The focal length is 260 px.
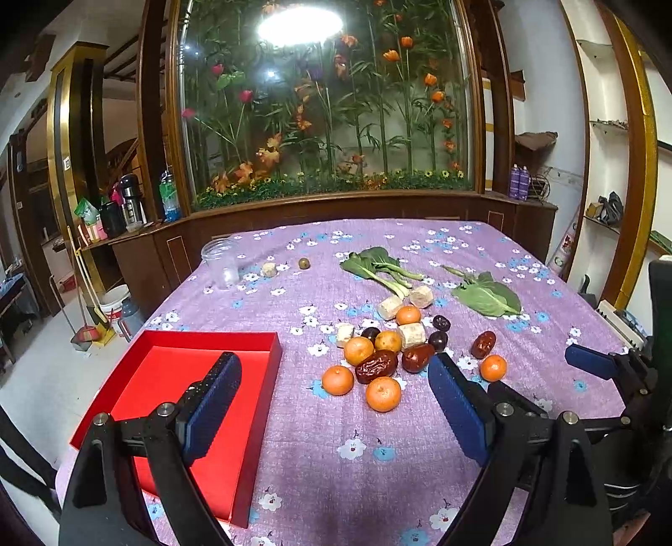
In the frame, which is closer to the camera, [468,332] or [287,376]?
[287,376]

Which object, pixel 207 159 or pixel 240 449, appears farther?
pixel 207 159

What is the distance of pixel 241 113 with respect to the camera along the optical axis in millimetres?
1145

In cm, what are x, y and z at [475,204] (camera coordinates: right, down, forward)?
(85.7, -47.9, 136.5)

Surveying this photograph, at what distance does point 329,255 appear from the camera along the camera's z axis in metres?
0.592

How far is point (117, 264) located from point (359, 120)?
2.127 metres

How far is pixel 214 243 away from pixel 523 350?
0.579 metres

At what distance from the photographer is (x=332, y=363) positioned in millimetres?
307

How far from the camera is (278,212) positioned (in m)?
1.367

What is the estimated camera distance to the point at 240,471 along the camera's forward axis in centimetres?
15.7

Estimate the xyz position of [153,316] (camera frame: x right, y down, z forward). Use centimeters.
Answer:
(-35.7, 6.5, 41.2)

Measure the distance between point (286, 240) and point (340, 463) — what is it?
23.23 inches

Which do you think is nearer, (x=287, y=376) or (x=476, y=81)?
(x=287, y=376)

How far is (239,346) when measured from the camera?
0.325m

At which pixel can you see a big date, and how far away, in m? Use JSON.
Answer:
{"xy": [377, 366], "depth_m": 0.268}

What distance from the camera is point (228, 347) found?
0.328m

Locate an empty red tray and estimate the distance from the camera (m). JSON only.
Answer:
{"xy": [177, 370], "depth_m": 0.296}

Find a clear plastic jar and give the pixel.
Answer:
[221,265]

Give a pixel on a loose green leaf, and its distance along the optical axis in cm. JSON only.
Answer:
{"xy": [487, 296], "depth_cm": 37.5}

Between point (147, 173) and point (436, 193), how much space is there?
175.3cm

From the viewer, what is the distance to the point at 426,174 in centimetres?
137.3
